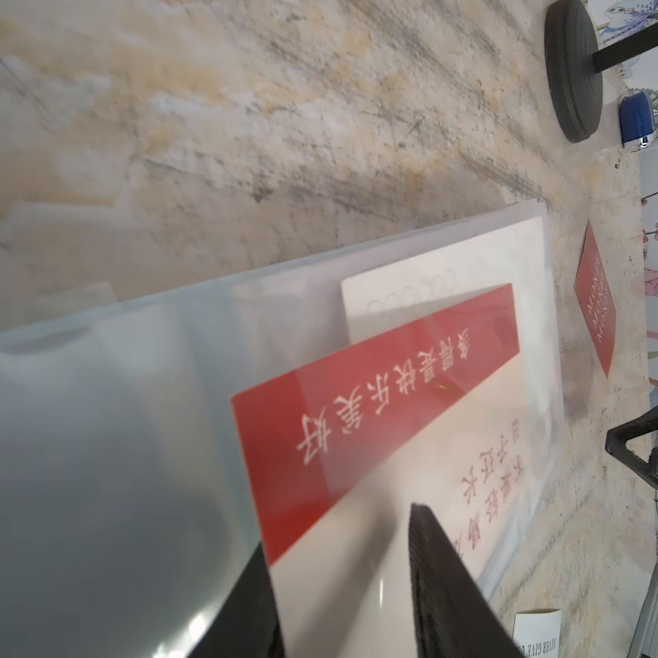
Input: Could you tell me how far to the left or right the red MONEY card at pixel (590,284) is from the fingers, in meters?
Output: Best guess: 0.237 meters right.
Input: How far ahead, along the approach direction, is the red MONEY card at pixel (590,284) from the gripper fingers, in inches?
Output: 11.3 inches along the approach axis.
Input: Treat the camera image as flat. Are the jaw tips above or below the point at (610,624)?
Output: In the camera image, the jaw tips are above the point at (610,624).
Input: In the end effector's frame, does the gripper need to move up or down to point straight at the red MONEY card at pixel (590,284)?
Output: It's down in the gripper's frame.
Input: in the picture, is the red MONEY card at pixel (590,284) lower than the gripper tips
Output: No.
